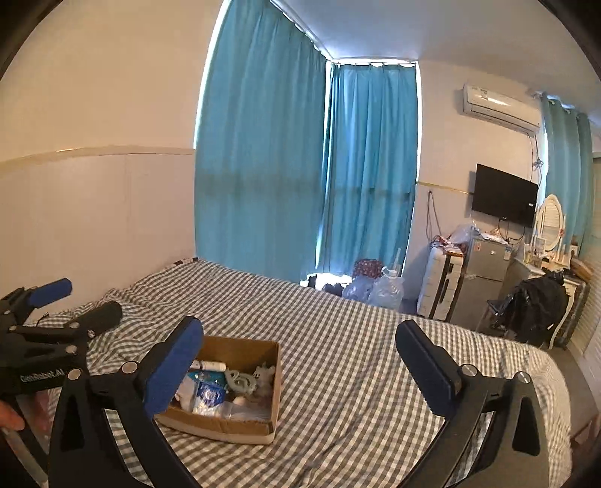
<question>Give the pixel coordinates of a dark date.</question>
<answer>This photo doesn't show any dark date.</answer>
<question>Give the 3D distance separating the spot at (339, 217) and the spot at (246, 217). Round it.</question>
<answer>approx. 1.2 m</answer>
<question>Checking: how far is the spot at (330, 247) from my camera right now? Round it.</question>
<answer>approx. 2.4 m</answer>
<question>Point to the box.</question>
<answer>(240, 424)</answer>
